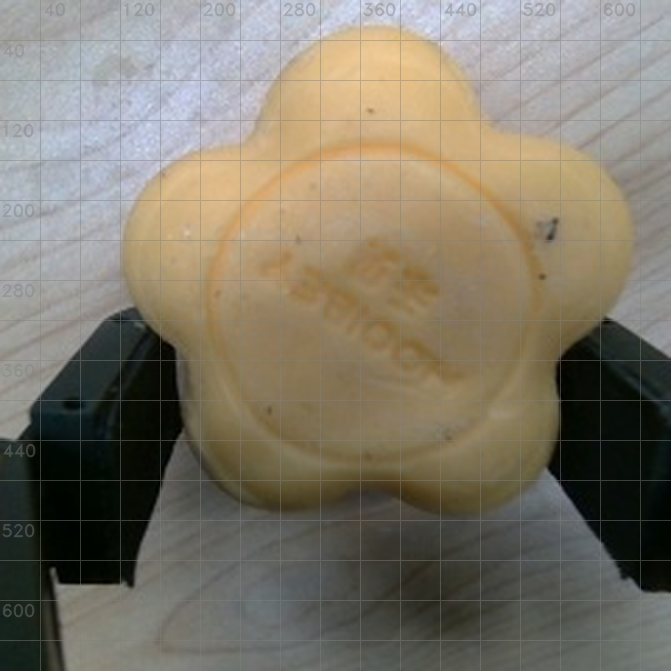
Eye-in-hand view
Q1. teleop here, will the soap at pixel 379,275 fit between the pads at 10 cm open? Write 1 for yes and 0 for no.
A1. 1

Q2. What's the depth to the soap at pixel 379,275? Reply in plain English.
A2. 6.6 cm or so.

